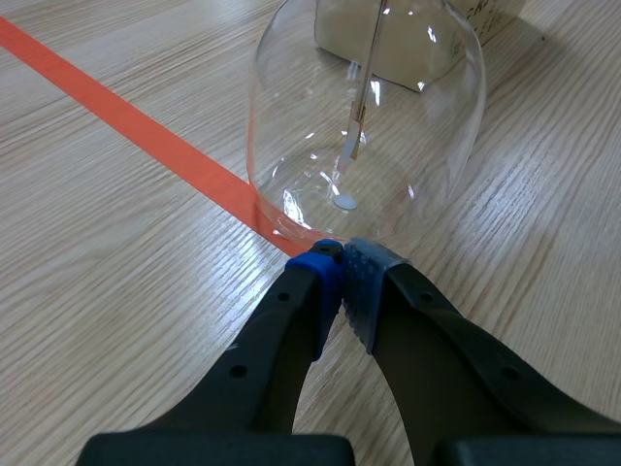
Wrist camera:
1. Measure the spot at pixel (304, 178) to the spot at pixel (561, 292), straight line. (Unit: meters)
0.134 meters
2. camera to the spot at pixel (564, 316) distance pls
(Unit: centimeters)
16.6 centimeters
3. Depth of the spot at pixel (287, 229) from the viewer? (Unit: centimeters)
17.9 centimeters
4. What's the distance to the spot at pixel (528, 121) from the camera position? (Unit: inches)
9.7 inches
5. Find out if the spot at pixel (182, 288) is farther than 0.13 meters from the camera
yes
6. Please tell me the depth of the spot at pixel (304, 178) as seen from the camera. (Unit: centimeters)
20.1 centimeters
